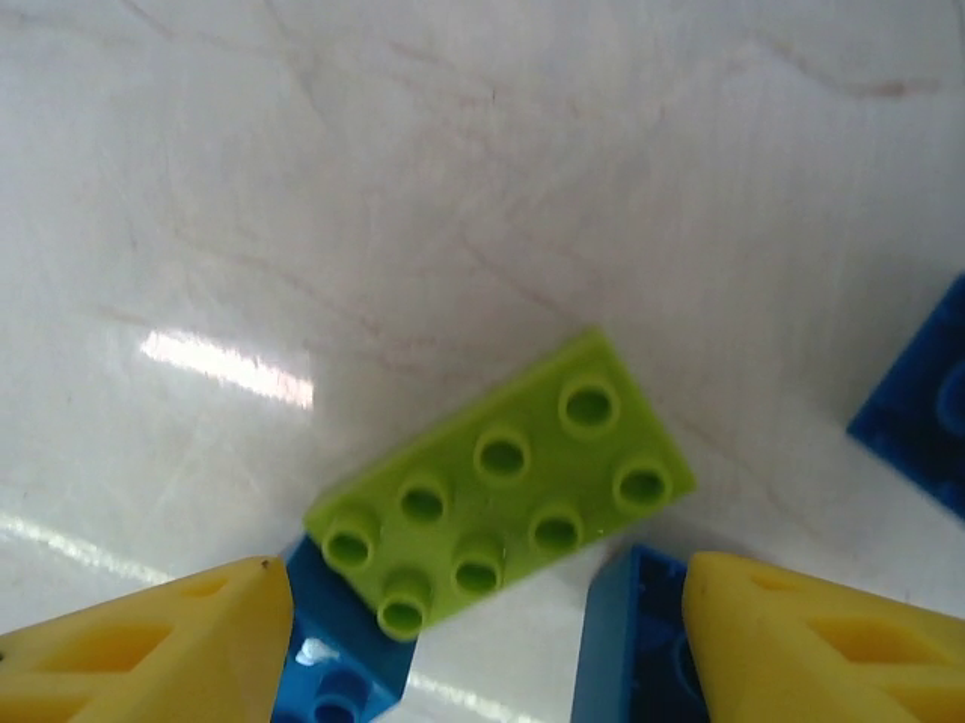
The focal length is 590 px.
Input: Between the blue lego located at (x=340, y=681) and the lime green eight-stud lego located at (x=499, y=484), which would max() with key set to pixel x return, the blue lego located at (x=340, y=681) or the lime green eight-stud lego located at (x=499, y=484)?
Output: the lime green eight-stud lego
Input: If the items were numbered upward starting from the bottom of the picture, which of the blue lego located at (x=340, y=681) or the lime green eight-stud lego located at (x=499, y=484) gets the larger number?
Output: the lime green eight-stud lego
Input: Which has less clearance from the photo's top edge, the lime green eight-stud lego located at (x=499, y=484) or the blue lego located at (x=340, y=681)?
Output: the lime green eight-stud lego
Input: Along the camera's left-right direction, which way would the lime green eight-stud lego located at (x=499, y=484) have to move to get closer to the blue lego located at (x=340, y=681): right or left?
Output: left
